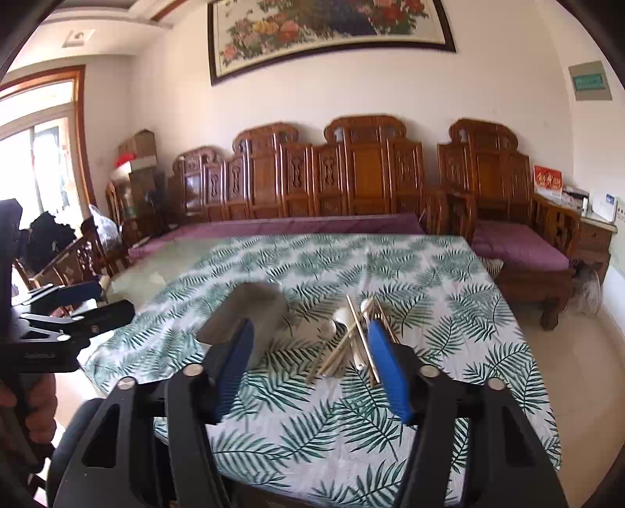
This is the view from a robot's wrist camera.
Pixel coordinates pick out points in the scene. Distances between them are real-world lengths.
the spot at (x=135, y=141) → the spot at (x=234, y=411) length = 2.404m
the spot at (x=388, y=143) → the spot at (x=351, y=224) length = 0.576m
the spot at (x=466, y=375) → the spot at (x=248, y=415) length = 0.345m
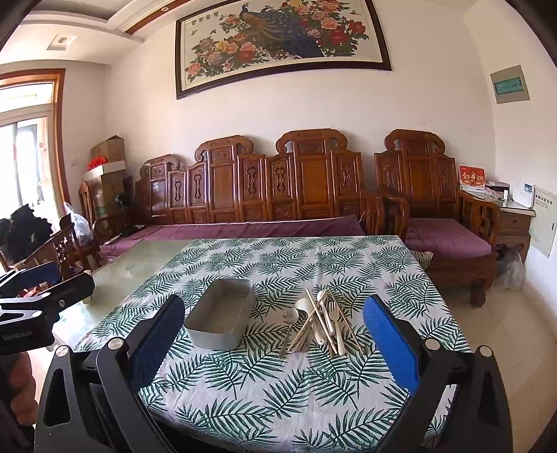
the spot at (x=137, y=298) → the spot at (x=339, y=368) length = 0.634m
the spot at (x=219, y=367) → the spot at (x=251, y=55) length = 1.952m
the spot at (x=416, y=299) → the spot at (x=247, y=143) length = 1.529m
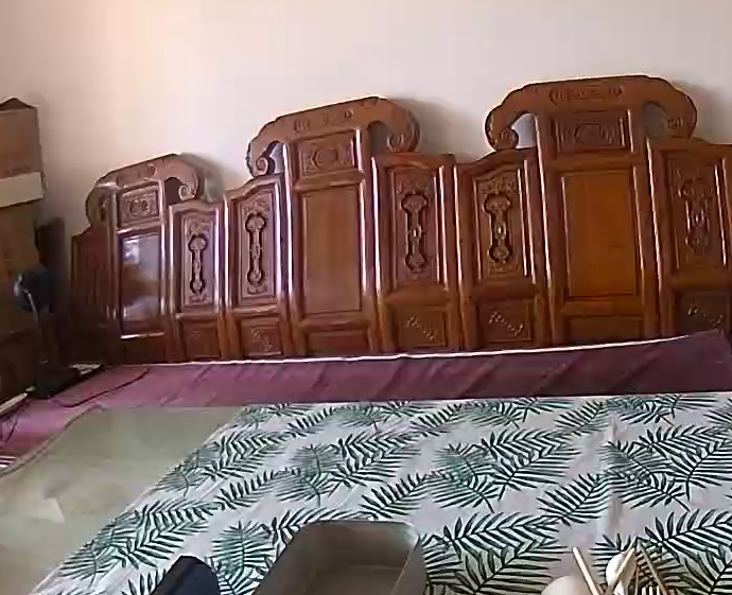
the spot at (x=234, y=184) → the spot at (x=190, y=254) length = 0.253m
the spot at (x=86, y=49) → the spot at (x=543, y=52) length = 1.590m
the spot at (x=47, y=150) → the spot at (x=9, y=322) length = 0.687m
